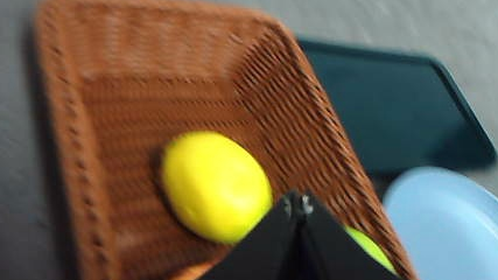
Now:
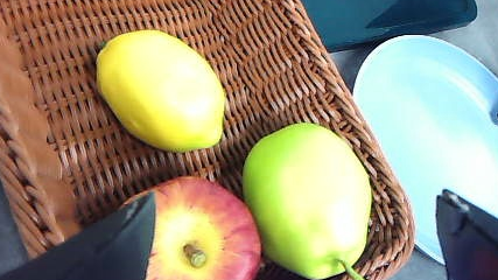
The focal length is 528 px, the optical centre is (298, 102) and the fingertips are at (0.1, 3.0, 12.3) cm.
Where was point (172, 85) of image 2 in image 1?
[228, 179]
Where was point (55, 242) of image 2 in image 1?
out of view
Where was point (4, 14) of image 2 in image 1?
[93, 114]
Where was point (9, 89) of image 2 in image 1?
[95, 167]
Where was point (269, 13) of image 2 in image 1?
[313, 133]
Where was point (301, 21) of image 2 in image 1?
[342, 142]
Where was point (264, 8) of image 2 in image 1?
[308, 129]
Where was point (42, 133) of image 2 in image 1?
[107, 213]
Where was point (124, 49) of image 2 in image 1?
[191, 146]
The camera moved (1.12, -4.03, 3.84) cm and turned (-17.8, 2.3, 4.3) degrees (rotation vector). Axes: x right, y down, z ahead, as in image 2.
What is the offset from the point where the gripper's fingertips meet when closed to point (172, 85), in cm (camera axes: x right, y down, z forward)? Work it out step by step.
Same point in image 1: (228, 179)
Lens distortion: small
Without the rotation = (228, 179) rotated by (17.8, -2.3, -4.3) degrees = (206, 20)
Disparity in y = 20 - 85 = -65 px
Pixels from centre = 20 - 102 = -82 px
Depth = (focal length × move down - pixels from centre × move ahead) / disparity = (528 × (-4.03) - (-82) × 3.84) / (-65) = (-2127.84 - (-314.88)) / (-65) = -1812.96 / (-65) = 27.9 cm
Right of the camera = (x - centre x) × depth / focal length = (172 - 298) × 27.9 / 528 = -6.7 cm
Down from the camera = (y - centre y) × depth / focal length = (85 - 102) × 27.9 / 528 = -0.9 cm
From the fingertips = (right, down, depth) - fingertips = (-6.7, -0.9, 27.9) - (0.1, 3.0, 12.3) = (-6.8, -3.9, 15.6) cm
Is that point where the fingertips would close? no
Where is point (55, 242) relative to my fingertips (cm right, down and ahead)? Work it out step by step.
Same point in image 1: out of view, so can't triangulate
Depth ≈ 21.8 cm
Right of the camera ≈ -9.9 cm
Down from the camera ≈ 5.7 cm
From the fingertips = (right, down, depth) - fingertips = (-9.9, 5.7, 21.8) - (0.1, 3.0, 12.3) = (-10.0, 2.7, 9.5) cm
Is that point where the fingertips would close? no
